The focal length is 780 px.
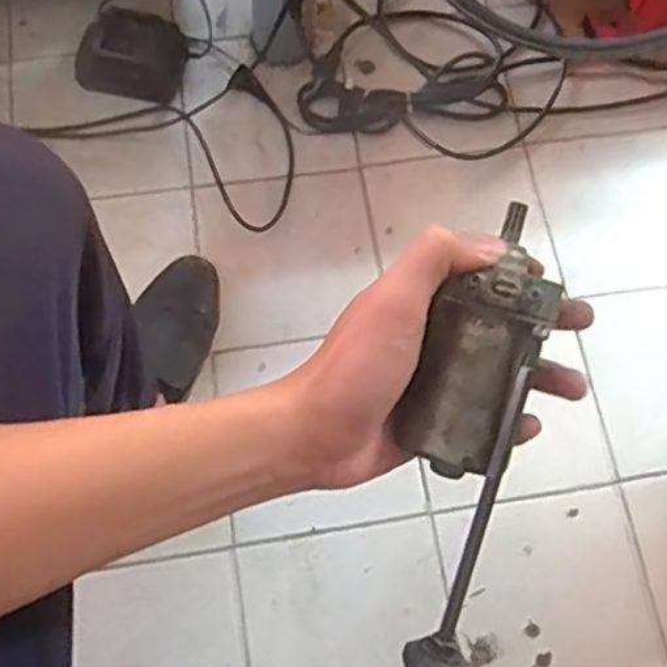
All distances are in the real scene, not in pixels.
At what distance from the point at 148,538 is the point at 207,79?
0.71 m

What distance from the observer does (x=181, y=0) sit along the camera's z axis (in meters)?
0.93

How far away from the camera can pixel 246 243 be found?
85.2cm

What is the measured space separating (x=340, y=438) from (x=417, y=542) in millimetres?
501

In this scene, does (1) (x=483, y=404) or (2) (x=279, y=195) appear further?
(2) (x=279, y=195)

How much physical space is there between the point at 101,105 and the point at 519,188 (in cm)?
49.5

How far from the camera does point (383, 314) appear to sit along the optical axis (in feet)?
1.01

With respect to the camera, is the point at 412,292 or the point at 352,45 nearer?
the point at 412,292

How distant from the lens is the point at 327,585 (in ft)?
2.57

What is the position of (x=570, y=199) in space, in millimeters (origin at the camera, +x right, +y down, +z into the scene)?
(274, -155, 894)

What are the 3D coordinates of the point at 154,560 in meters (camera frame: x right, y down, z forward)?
(-0.173, 0.218, 0.763)

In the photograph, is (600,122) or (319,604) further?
(600,122)

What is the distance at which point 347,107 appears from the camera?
35.56 inches

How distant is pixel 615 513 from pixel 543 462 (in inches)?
3.40

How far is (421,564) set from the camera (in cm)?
78.5

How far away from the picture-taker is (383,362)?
0.31 metres

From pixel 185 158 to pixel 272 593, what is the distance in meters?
0.48

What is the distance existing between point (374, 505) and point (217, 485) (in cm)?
49.6

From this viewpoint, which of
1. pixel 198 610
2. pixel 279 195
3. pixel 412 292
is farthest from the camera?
pixel 279 195

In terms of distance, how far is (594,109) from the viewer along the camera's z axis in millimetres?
912

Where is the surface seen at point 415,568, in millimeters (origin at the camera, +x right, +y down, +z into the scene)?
(80, 230, 784)

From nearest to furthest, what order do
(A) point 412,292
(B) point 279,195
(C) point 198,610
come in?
(A) point 412,292 < (C) point 198,610 < (B) point 279,195

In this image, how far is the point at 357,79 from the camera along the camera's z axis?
907 millimetres
